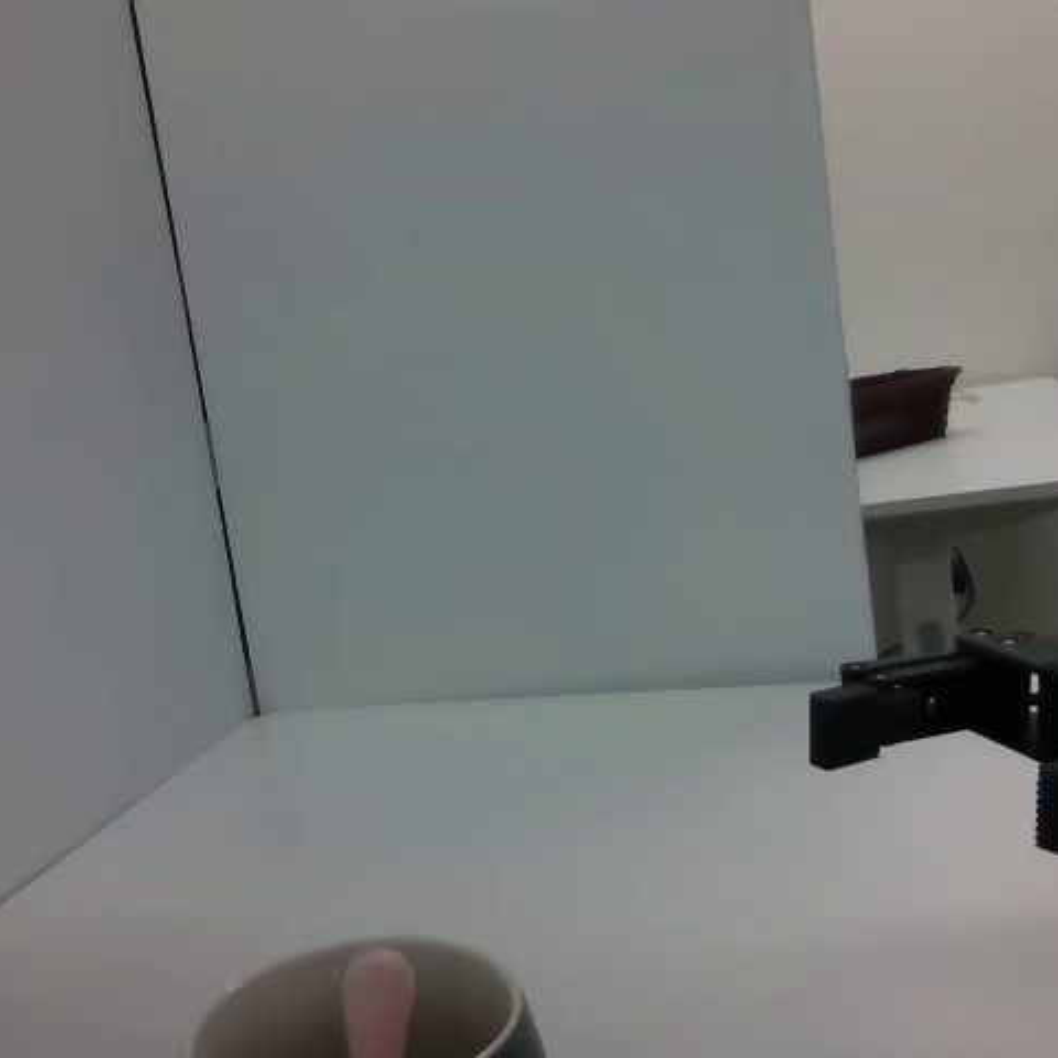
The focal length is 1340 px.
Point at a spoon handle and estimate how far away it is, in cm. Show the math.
Position in the image: (378, 1003)
Endpoints: (344, 1002), (413, 1002)
Size in the image = 413 - 344 = 69 px
Real size ~ 1.7 cm
Distance = focal length * real size / size in the image = 1340 * 1.7 / 69 = 33.0 cm
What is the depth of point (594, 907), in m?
0.537
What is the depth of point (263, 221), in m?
0.857
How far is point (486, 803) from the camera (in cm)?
67.6
